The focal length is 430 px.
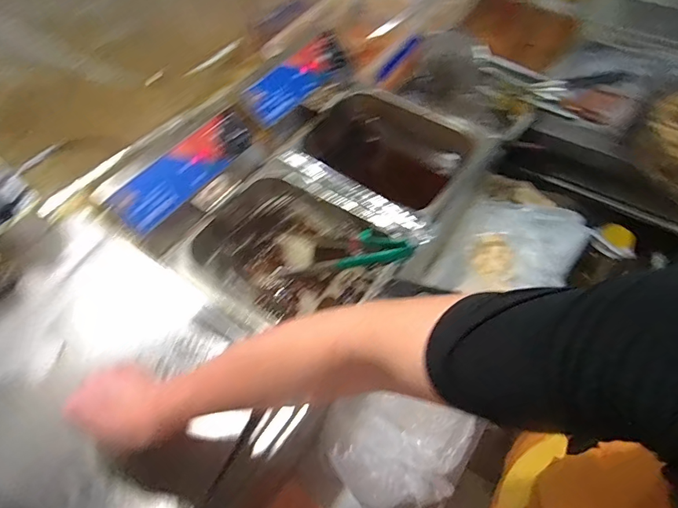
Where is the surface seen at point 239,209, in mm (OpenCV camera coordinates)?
(-186, -85, 819)

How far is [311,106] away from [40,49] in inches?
18.50

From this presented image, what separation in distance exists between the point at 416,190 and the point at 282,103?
0.38 meters

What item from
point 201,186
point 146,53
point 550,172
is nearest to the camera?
point 201,186

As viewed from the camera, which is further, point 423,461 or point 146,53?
point 146,53

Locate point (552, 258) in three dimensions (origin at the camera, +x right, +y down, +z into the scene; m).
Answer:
(0.409, 0.008, 0.813)

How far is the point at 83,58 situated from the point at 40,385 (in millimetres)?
593

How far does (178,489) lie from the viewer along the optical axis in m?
0.49

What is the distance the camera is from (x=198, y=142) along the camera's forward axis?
0.72 meters

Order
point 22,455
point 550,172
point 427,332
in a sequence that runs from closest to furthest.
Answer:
point 427,332
point 22,455
point 550,172

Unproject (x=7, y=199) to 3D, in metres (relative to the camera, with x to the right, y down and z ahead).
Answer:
(-0.517, -0.085, 0.688)

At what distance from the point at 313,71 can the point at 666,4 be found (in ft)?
3.11

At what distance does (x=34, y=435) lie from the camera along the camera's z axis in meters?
0.53

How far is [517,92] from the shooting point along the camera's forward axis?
3.492 ft

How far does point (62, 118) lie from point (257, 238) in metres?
0.43

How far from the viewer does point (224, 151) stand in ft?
2.45

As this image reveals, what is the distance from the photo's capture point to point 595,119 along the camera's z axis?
98.9cm

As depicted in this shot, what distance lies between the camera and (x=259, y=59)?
1088 millimetres

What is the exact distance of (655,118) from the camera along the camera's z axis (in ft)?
3.01

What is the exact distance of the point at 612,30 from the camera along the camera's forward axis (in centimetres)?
121.2

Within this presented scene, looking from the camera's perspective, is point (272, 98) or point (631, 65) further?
point (631, 65)

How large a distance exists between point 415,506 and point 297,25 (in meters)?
1.08
